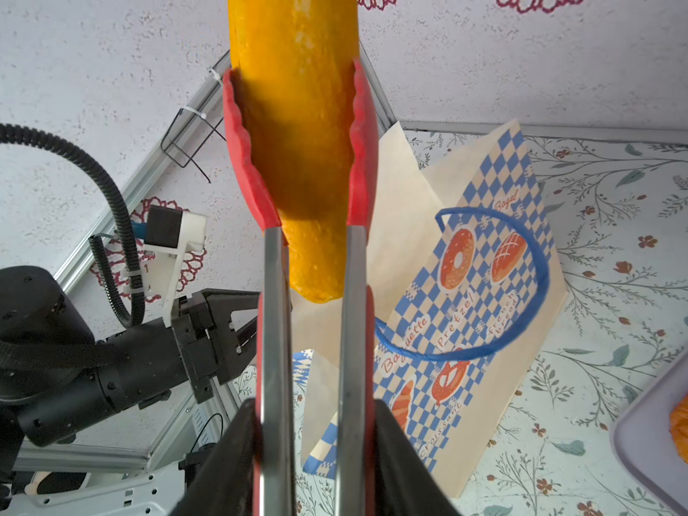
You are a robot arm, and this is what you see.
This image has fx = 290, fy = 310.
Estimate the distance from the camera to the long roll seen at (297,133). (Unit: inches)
About 4.6 in.

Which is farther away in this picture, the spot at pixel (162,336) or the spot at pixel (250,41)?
The spot at pixel (162,336), it's more distant.

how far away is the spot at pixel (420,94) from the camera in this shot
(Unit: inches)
26.5 in.

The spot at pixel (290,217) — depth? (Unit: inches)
5.0 in.

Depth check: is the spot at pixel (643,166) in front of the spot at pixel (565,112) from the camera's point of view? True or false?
True

